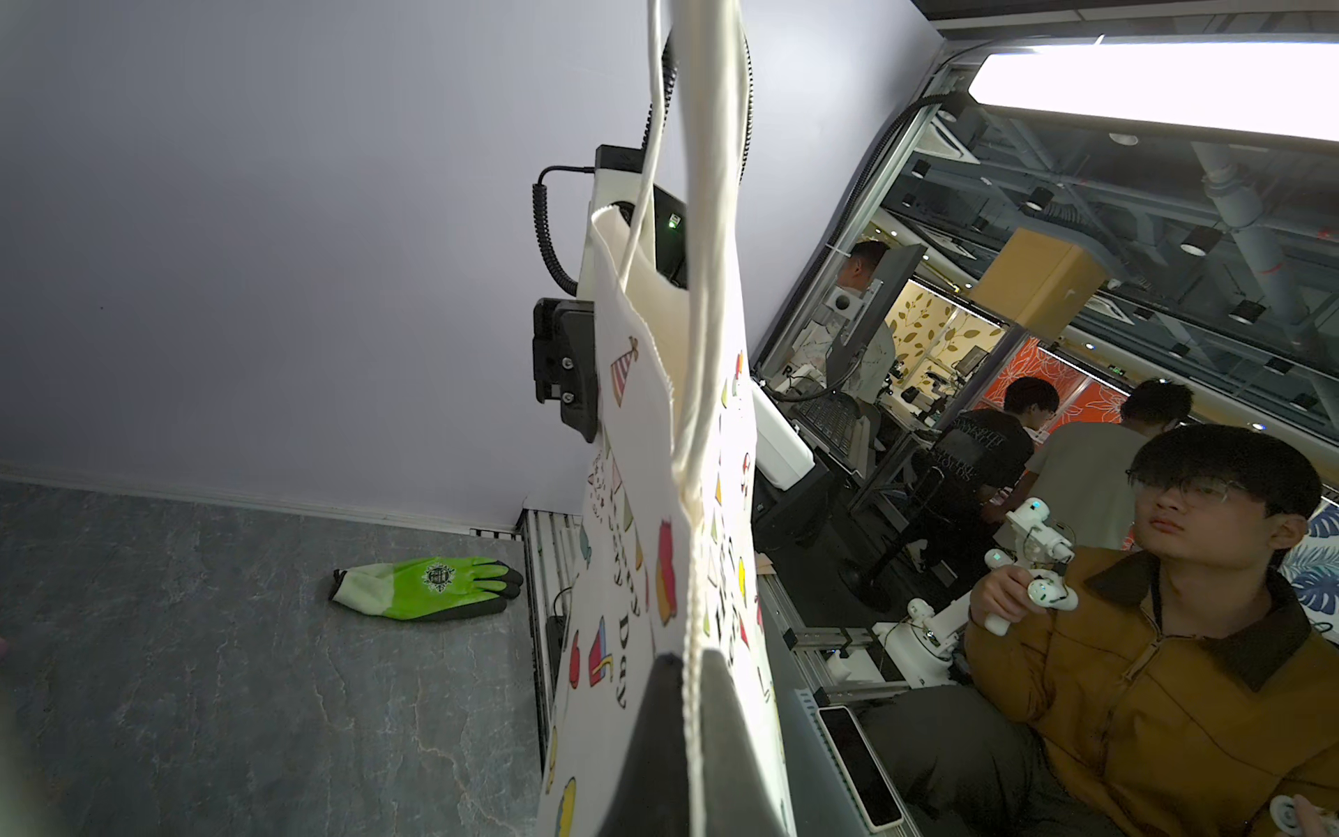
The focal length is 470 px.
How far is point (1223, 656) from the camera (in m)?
0.71
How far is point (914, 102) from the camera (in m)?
0.67
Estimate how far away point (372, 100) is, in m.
0.49
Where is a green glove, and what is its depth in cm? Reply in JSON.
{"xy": [429, 588], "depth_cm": 64.2}
